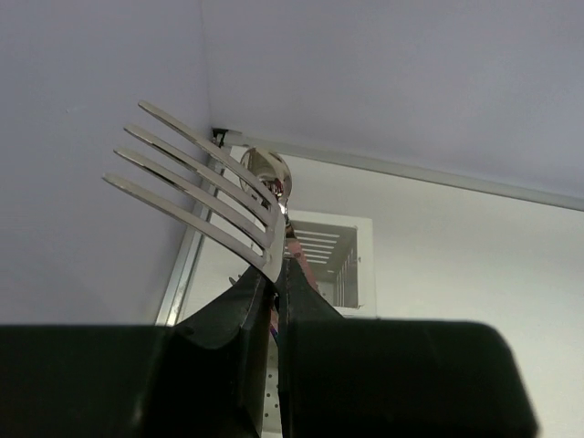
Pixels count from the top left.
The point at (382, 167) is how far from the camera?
53.1 cm

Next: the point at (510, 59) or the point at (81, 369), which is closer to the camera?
the point at (81, 369)

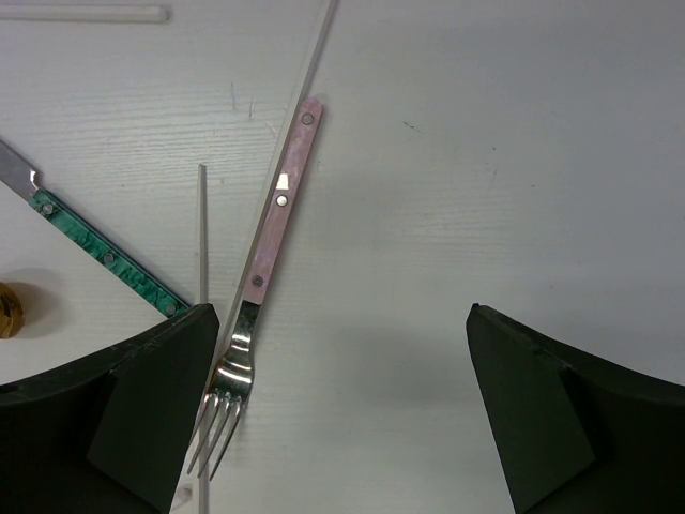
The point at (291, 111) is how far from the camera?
23.3 cm

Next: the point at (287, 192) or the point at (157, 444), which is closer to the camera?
the point at (157, 444)

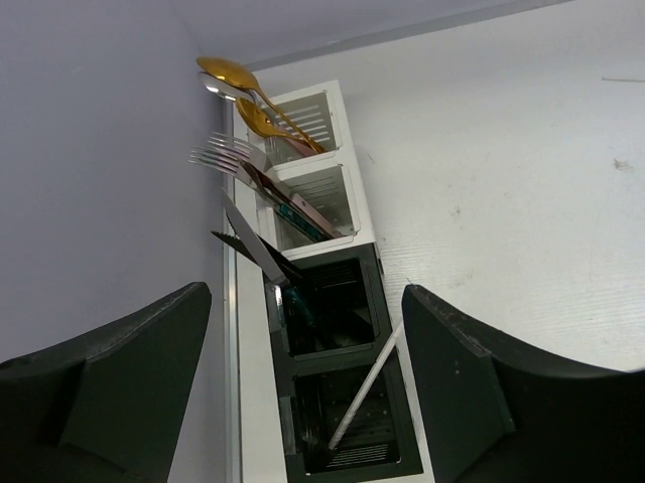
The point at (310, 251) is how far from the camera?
36.3 cm

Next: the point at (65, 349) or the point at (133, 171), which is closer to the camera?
the point at (65, 349)

